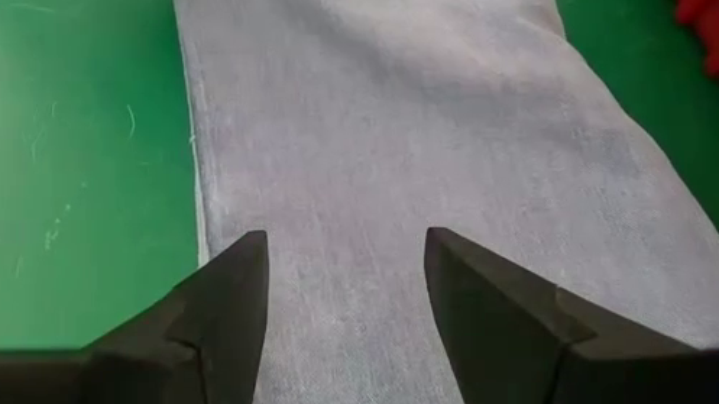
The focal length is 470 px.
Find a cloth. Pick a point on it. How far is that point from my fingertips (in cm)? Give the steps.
Where the fingertips would meet: at (344, 261), depth ≈ 10.9 cm
Cloth: at (407, 112), depth ≈ 22.3 cm
Forward = object depth - fingertip depth = 22.3 - 10.9 = 11.4 cm
Right of the fingertips ≈ 4.1 cm
Down from the fingertips ≈ -5.2 cm
Straight-line distance = √(forward² + right² + down²) = √(11.4² + 4.1² + (-5.2)²) = 13.2 cm
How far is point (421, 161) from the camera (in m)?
0.215
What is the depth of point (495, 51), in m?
0.230
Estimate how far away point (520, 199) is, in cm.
20.5
